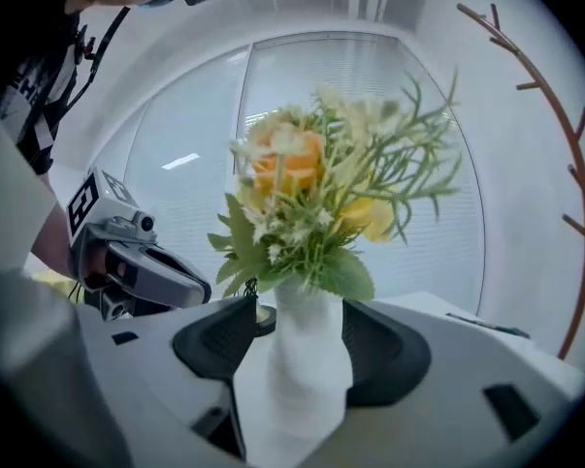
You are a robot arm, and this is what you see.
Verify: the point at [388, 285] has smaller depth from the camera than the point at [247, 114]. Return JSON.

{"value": true}

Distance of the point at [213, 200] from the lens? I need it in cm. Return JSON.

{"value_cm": 57.0}

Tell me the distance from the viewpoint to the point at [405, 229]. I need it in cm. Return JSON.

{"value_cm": 45.4}

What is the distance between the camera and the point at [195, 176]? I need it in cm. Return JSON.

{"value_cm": 59.5}

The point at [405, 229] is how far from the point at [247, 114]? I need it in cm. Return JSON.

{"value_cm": 83.7}

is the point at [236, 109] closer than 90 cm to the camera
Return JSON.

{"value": true}

